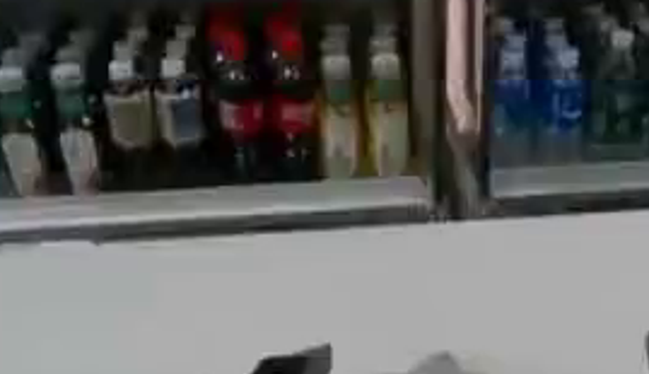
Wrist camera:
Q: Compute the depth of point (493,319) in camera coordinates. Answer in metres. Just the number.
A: 0.316
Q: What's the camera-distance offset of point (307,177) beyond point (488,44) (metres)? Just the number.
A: 0.199
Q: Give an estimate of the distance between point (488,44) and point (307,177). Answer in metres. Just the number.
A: 0.347
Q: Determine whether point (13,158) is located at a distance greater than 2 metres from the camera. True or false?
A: False.
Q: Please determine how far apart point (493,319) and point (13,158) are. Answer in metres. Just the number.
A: 0.992
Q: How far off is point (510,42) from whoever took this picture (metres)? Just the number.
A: 1.146
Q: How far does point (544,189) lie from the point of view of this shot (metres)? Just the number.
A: 1.149
